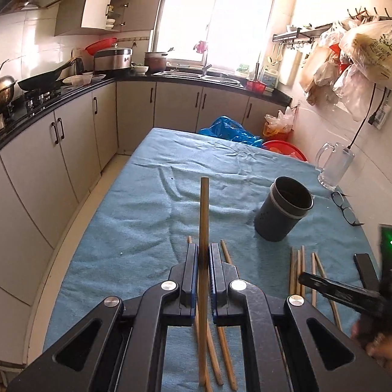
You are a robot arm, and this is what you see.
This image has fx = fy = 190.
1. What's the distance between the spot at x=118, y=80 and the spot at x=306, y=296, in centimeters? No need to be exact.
170
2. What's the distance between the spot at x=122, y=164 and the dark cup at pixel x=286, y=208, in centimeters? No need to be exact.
162
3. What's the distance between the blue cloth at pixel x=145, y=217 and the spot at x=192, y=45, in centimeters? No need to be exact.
197
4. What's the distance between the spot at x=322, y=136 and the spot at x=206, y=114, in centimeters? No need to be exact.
90
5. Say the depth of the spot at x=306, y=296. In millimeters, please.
244
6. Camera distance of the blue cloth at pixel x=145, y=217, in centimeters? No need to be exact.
32
